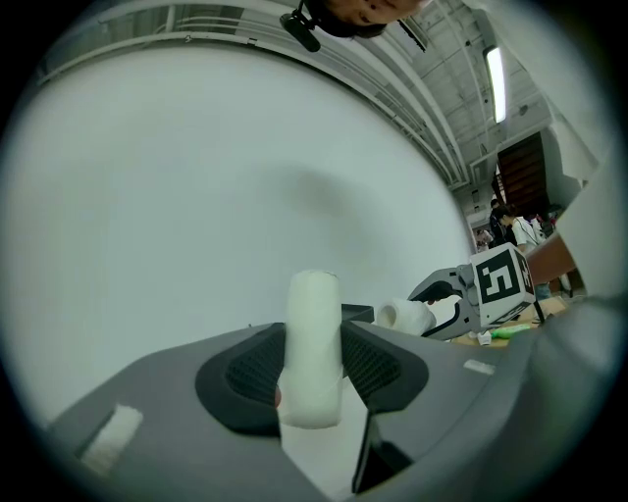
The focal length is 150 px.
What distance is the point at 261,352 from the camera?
0.073m

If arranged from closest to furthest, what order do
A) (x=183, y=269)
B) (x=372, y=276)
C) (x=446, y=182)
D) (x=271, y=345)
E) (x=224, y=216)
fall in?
(x=271, y=345)
(x=183, y=269)
(x=224, y=216)
(x=372, y=276)
(x=446, y=182)

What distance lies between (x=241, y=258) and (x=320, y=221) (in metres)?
0.174

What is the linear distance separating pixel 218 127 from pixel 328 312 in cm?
41.6

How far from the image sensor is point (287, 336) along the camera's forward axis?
10.2 cm

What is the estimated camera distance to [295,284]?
114 mm

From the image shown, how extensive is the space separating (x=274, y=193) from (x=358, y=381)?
0.298m

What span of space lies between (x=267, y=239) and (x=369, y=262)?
251 millimetres

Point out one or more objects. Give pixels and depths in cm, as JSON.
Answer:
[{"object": "slim white roll", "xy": [312, 323], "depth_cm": 10.0}]

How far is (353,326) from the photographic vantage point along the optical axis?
9.8 cm

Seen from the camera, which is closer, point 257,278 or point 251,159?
point 257,278

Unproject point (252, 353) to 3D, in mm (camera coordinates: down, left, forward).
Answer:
(55, 33, 66)

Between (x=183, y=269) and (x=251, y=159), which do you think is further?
(x=251, y=159)

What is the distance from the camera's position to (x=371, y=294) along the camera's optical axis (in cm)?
33.7

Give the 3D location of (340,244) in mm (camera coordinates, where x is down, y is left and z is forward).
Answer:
(-13, -55, 323)

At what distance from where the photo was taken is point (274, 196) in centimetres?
26.9

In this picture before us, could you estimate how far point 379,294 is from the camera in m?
0.351

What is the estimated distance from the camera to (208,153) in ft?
0.717
